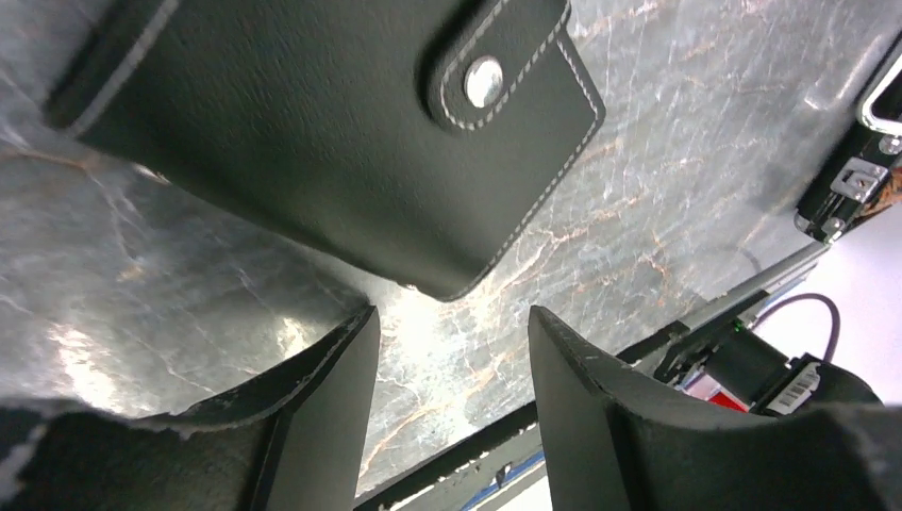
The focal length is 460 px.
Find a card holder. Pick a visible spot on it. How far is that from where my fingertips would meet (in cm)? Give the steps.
Where the fingertips would meet: at (452, 314), depth ≈ 14.9 cm
Card holder: at (319, 129), depth ≈ 8.6 cm
Ahead = object depth - fingertip depth = 8.6 - 14.9 = -6.3 cm
Right of the fingertips ≈ -2.4 cm
Down from the fingertips ≈ -4.2 cm
Straight-line distance = √(ahead² + right² + down²) = √((-6.3)² + (-2.4)² + (-4.2)²) = 7.9 cm
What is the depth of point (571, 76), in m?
0.12
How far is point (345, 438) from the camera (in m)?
0.10
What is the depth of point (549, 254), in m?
0.20
